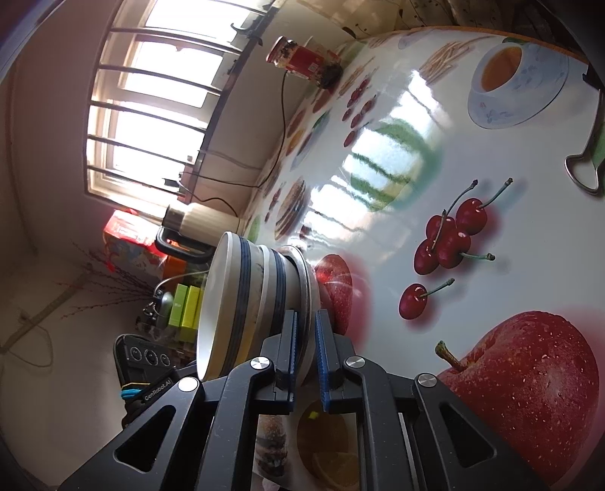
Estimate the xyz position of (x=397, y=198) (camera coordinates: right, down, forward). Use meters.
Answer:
(0.062, -0.038, 0.139)

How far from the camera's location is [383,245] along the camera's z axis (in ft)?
0.457

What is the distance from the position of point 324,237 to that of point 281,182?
0.250 m

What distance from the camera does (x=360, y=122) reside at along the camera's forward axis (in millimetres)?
211

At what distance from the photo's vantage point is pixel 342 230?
18.8 centimetres

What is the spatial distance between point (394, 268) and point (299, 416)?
0.452 ft

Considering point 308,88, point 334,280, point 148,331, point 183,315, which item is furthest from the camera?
point 148,331

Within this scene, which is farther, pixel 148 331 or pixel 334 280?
pixel 148 331

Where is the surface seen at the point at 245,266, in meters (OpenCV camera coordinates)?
(-0.029, 0.005, 0.118)

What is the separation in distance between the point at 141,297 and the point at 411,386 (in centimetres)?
126.2

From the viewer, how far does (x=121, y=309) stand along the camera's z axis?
1020 mm

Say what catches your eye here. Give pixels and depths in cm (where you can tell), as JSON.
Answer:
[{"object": "metal opener", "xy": [584, 170]}, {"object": "bowls", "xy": [242, 298], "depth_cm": 11.2}, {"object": "kettle", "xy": [189, 222], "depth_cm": 58.4}]

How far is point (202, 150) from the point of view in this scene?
0.655 m

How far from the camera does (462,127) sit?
0.314 feet

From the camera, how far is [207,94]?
1.901 feet

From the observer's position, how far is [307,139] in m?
0.365

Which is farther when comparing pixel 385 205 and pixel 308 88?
pixel 308 88

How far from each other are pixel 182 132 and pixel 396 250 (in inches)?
30.64
